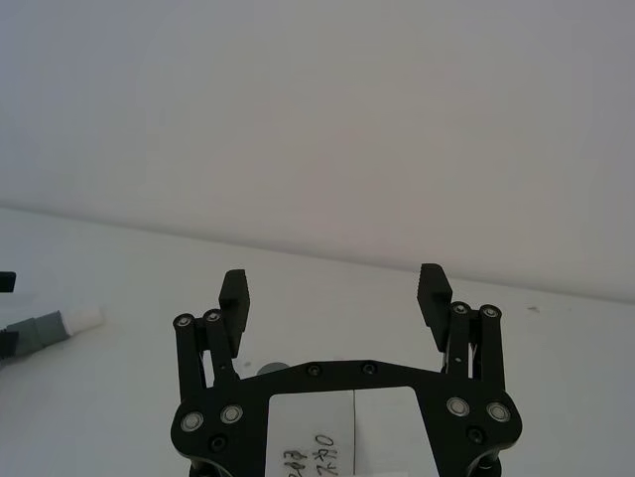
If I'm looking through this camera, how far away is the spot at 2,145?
58.8 cm

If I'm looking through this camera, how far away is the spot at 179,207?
57.5 cm

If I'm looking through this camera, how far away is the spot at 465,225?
49.8 cm

